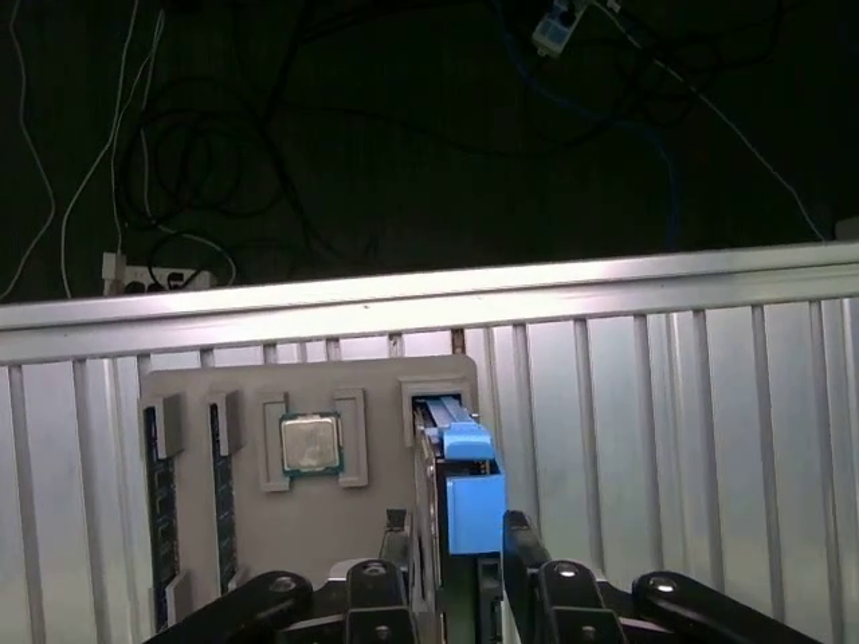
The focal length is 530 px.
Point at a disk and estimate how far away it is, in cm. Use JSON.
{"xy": [462, 489], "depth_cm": 18.0}
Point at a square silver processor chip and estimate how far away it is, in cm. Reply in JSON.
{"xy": [312, 444], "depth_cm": 31.6}
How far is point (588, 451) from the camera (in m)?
0.344
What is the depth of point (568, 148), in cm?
117.9
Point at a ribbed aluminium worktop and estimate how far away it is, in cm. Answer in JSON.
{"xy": [646, 428], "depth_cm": 34.5}
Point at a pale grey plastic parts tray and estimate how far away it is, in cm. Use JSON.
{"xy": [364, 381], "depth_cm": 32.9}
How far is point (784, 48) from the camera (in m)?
1.201
